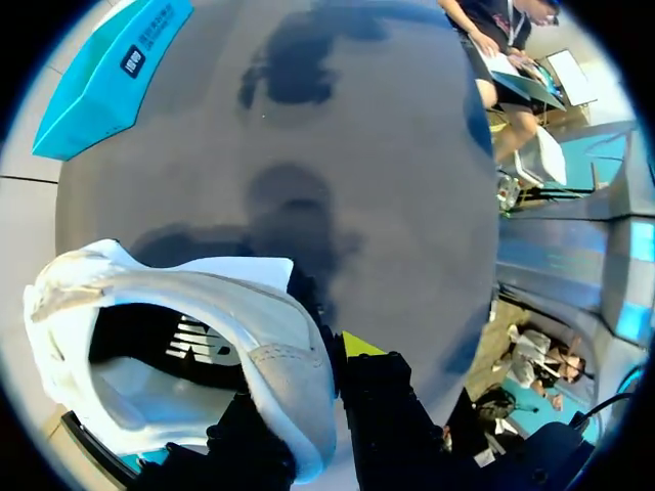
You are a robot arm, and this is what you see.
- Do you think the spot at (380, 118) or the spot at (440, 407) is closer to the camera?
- The spot at (380, 118)
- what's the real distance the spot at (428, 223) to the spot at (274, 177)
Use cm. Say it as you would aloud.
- Twenty-one centimetres
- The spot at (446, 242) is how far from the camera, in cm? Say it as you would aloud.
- Twenty-nine centimetres
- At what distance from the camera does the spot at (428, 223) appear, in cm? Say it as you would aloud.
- Twenty-eight centimetres
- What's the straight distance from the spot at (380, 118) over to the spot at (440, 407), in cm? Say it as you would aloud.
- Fifty-seven centimetres
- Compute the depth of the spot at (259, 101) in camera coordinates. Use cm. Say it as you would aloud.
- Twenty-three centimetres
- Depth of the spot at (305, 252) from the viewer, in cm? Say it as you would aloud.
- Twenty-six centimetres
